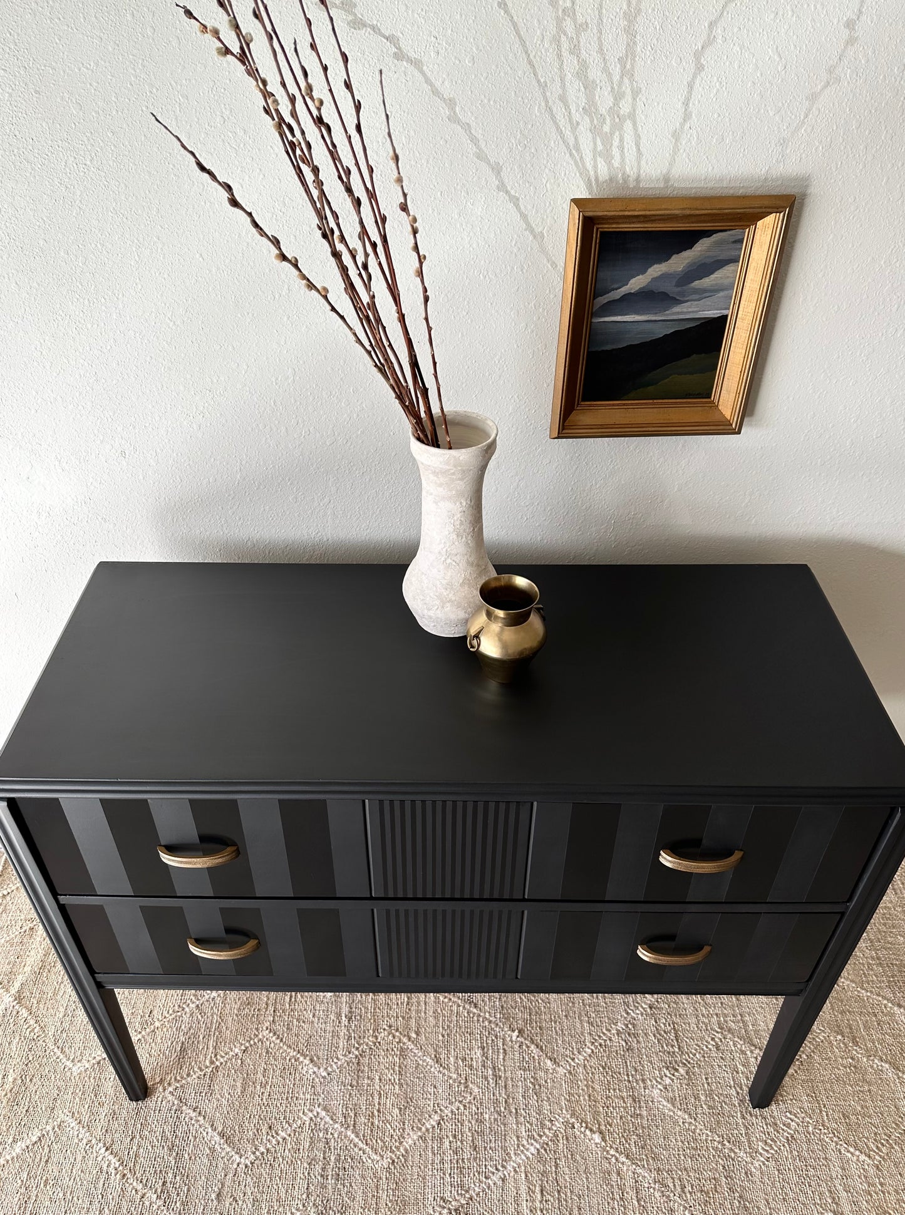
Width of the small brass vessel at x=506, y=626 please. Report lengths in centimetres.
10.0 cm.
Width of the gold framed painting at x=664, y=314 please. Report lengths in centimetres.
29.0 cm.
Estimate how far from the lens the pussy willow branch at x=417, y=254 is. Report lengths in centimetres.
148.2 cm.
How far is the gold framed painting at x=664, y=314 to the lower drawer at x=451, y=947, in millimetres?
916 mm.
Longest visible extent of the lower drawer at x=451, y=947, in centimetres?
102.2 cm.
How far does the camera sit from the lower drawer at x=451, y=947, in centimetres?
168.3 cm.
